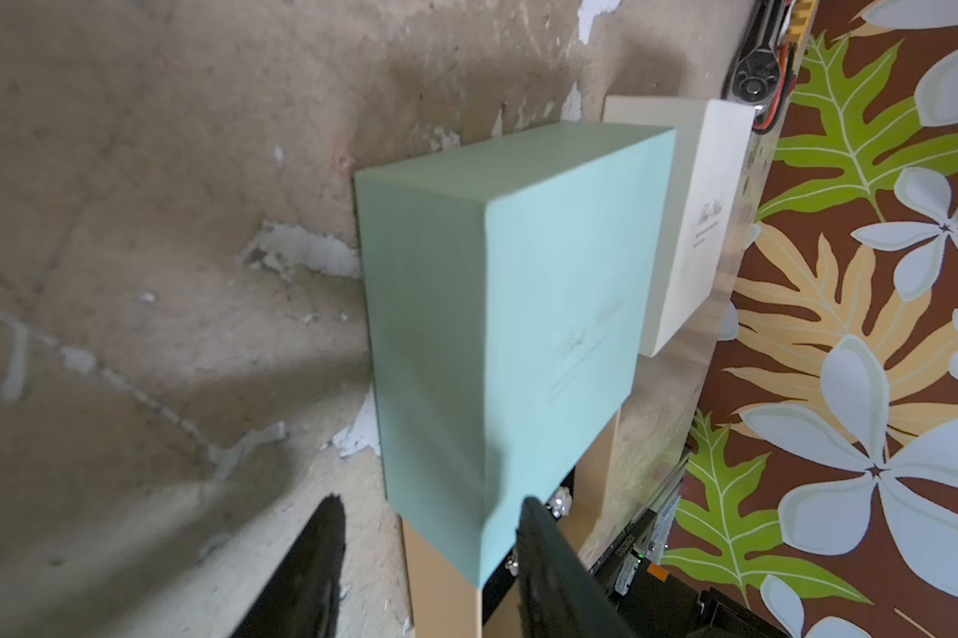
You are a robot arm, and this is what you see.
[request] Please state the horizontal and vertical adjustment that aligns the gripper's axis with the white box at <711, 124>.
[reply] 0.097 m right, 0.064 m up.
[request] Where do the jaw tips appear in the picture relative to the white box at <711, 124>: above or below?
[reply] Below.
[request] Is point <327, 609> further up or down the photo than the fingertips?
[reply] Down.
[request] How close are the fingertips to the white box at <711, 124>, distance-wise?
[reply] 0.152 m.
